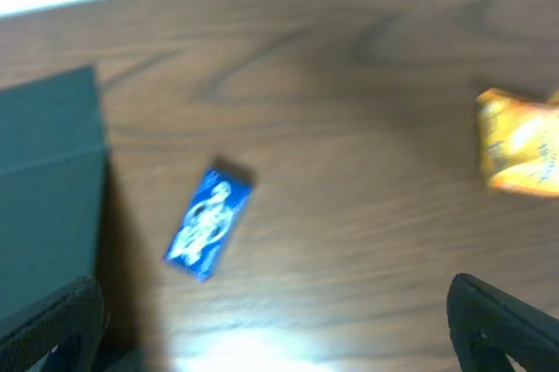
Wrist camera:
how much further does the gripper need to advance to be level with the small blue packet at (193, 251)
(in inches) Roughly 5.8 in ahead of the tips.
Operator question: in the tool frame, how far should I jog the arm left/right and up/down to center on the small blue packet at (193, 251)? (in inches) Move 2.3 in to the left and 3.7 in down.
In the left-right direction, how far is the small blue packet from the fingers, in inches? Looks like 2.3 in to the left.
